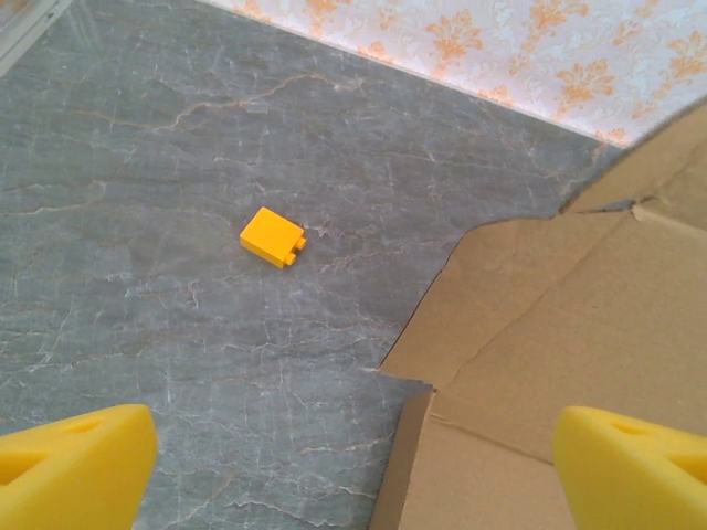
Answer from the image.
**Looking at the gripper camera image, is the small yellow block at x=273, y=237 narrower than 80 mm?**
Yes.

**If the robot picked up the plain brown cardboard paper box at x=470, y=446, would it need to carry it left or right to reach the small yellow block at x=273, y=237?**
Left.

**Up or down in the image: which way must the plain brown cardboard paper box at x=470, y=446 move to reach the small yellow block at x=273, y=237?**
Up.

